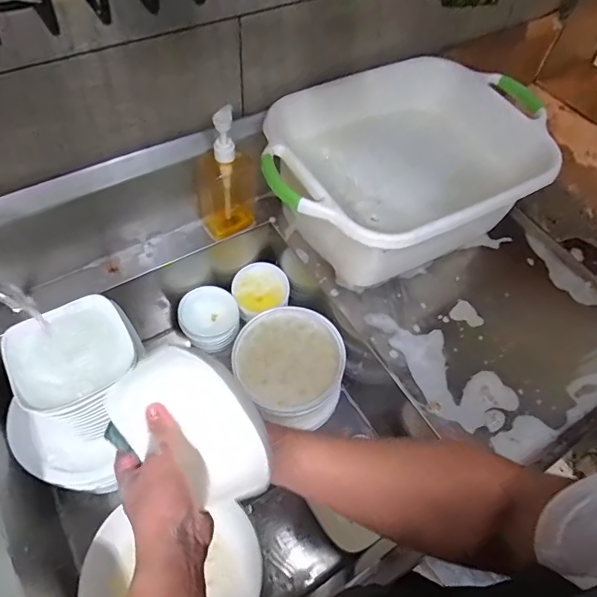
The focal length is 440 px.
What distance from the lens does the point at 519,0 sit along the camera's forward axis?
91.6 centimetres

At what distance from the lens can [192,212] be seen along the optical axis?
0.77 metres

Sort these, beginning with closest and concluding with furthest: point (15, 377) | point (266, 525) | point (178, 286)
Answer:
1. point (15, 377)
2. point (266, 525)
3. point (178, 286)

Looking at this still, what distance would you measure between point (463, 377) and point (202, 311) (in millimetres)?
465

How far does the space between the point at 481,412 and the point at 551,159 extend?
411mm

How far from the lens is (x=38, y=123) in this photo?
561 millimetres

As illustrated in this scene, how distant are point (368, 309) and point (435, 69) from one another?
1.389ft

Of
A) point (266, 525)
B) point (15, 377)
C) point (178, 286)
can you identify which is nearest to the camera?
point (15, 377)

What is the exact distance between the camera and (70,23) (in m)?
0.51

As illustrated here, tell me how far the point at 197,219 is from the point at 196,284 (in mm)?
134

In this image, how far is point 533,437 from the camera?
627mm

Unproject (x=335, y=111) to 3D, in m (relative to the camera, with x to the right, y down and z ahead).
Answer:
(0.064, -0.327, 0.779)

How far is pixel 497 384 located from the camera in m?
0.67

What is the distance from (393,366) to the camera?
0.67 m

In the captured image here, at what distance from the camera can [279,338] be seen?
74.3 cm

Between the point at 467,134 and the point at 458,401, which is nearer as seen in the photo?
the point at 458,401

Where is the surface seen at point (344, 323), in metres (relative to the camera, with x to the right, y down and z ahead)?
(0.076, 0.042, 0.732)

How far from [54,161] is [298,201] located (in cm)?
33.8

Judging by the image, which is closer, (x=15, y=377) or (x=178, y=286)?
(x=15, y=377)

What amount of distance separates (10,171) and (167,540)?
510 mm

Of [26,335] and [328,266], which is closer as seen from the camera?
[26,335]

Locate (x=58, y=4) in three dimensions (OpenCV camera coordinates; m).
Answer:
(-0.262, -0.322, 0.486)

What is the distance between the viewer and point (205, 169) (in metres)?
0.72
